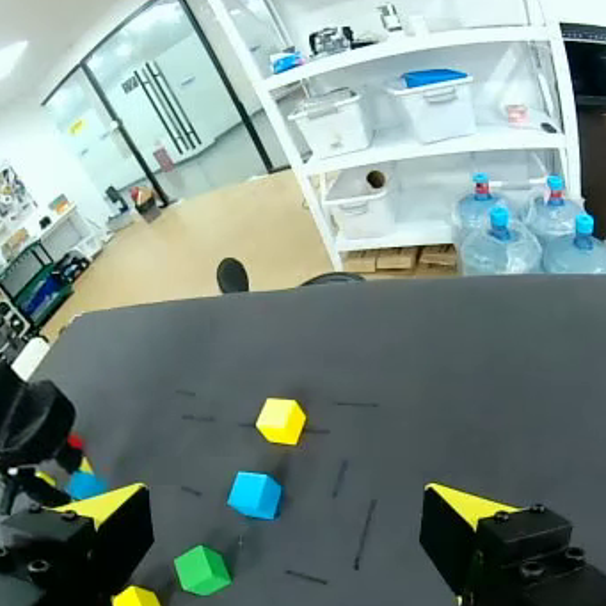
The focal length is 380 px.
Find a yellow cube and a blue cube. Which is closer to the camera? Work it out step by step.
Yellow cube: at (281, 420), depth ≈ 32.7 cm
Blue cube: at (255, 496), depth ≈ 28.2 cm
Depths: 28.2 < 32.7
Closer to the camera: blue cube
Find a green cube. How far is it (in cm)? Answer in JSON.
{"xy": [203, 574], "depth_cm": 24.8}
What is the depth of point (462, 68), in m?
1.154
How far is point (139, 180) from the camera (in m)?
3.865
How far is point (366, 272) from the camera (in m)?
1.672
